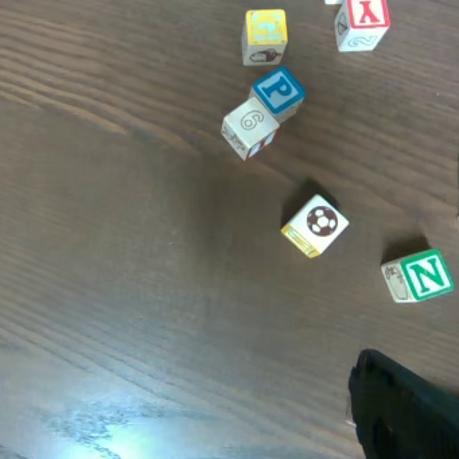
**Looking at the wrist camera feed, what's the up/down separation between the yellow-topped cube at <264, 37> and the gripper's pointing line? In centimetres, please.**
Should be 5.2 centimetres up.

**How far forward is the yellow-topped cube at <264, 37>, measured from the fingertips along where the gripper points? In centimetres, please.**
29.1 centimetres in the pointing direction.

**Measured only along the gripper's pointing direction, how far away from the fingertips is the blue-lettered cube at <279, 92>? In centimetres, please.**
It's 26.2 centimetres.

